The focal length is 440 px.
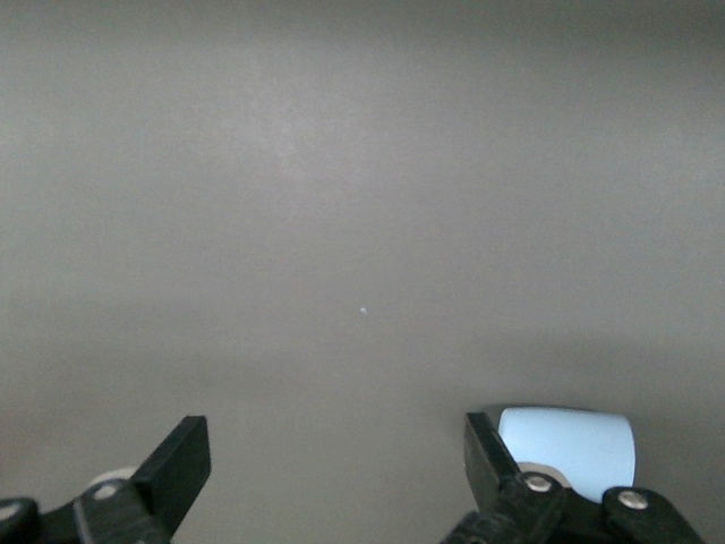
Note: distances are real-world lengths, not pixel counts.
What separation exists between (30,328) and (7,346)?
4.6 cm

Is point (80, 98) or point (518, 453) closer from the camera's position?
point (518, 453)

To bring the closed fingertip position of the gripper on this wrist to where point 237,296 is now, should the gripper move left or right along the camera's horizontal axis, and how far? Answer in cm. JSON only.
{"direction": "left", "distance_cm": 13.2}

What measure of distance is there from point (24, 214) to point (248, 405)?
1.194 feet

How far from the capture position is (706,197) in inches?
15.11

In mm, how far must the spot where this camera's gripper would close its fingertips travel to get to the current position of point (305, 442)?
352

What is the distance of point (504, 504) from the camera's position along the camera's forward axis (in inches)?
3.87

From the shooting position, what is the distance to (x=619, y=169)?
0.396 metres

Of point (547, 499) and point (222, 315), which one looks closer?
point (547, 499)

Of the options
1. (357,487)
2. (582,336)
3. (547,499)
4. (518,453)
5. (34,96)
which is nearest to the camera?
(547,499)

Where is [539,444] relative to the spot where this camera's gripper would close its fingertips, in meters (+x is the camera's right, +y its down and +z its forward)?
(0.164, 0.087, 0.223)

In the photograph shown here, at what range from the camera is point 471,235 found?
0.429 meters

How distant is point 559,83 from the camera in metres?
0.399

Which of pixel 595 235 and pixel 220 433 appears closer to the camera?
pixel 595 235

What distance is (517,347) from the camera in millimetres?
431

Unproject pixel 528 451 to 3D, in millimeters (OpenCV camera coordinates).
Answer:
(144, 155, 387)

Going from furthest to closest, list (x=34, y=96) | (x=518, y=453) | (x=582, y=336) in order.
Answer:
1. (x=34, y=96)
2. (x=582, y=336)
3. (x=518, y=453)

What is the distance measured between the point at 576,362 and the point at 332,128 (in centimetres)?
33.3

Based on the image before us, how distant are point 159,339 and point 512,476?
0.490 metres

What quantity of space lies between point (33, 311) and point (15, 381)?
101 mm

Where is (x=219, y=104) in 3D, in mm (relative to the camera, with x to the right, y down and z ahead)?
(-157, -184, 468)

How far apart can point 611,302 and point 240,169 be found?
395 mm

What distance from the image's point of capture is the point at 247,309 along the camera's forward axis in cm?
48.6

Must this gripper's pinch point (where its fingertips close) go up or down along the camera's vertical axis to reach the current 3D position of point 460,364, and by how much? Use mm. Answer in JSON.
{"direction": "down", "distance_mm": 26}

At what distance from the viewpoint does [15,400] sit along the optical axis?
56.8 cm

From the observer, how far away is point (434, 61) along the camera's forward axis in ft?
1.374

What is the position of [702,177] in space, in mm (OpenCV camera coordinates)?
(296, -88, 383)
